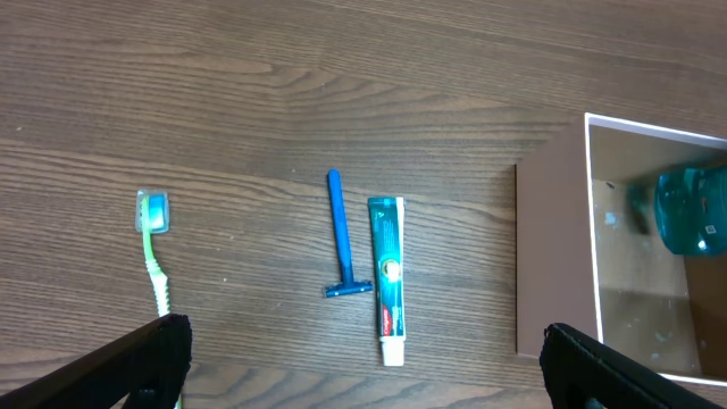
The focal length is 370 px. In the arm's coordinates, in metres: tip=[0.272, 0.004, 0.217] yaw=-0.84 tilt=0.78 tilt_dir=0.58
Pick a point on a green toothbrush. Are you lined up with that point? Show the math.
Green toothbrush: pixel (151, 263)
Spot straight below the gripper: (323, 326)
Gap right in the picture ≈ -0.141 m
Gap up in the picture ≈ 0.048 m
Picture right, in the arm's axes = (cos(yaw), sin(yaw)) = (cos(-0.84), sin(-0.84)) = (0.667, -0.745)
Picture up, in the arm's axes = (-sin(yaw), cos(yaw)) = (0.745, 0.667)
Move = gap right × picture right + gap up × picture up = -0.141 × (0.667, -0.745) + 0.048 × (0.745, 0.667) = (-0.058, 0.137) m
Target = tip + move = (0.272, 0.004) + (-0.058, 0.137) = (0.214, 0.141) m
Distance to move = √((-0.058)² + 0.137²) = 0.149 m
Lined up (within 0.02 m)? 0.149 ≥ 0.02, so no
